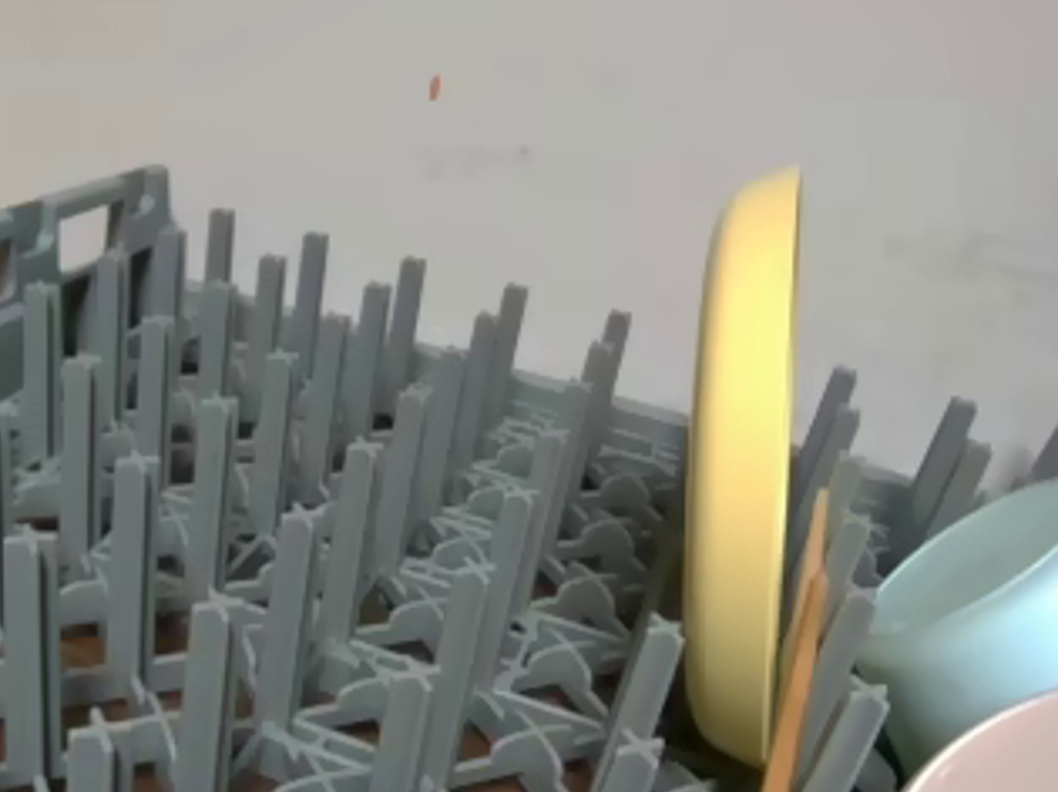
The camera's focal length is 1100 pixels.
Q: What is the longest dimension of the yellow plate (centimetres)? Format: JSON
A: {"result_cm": 15.2}
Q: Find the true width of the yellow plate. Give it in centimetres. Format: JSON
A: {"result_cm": 2.3}
